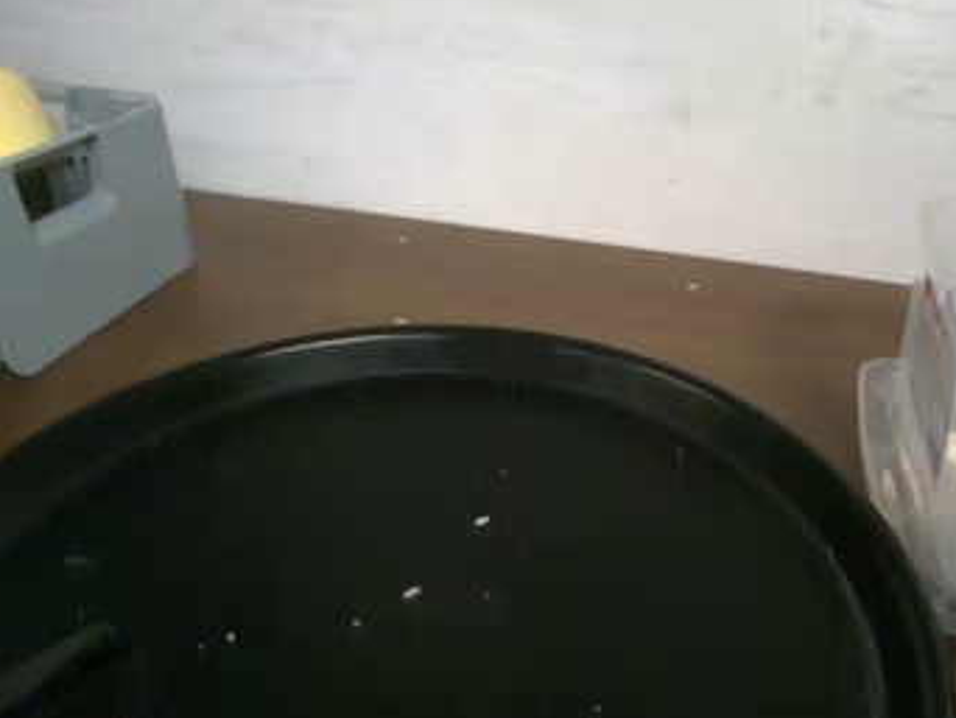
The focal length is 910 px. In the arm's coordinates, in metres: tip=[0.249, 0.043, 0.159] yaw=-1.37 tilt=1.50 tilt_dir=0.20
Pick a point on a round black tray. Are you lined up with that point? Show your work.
Round black tray: pixel (512, 602)
Going straight down, the gripper lands: below the picture
Error right in the picture ≈ -0.014 m
Error up in the picture ≈ 0.175 m
Picture right, in the arm's axes = (cos(yaw), sin(yaw)) = (cos(-1.37), sin(-1.37)) = (0.199, -0.980)
Picture up, in the arm's axes = (-sin(yaw), cos(yaw)) = (0.980, 0.199)
Move = error right * picture right + error up * picture up = -0.014 * (0.199, -0.980) + 0.175 * (0.980, 0.199) = (0.169, 0.049) m
Target = tip + move = (0.249, 0.043) + (0.169, 0.049) = (0.418, 0.092) m
Length of the move = sqrt(0.169^2 + 0.049^2) = 0.176 m
Lined up (within 0.02 m)? 0.176 >= 0.02, so no
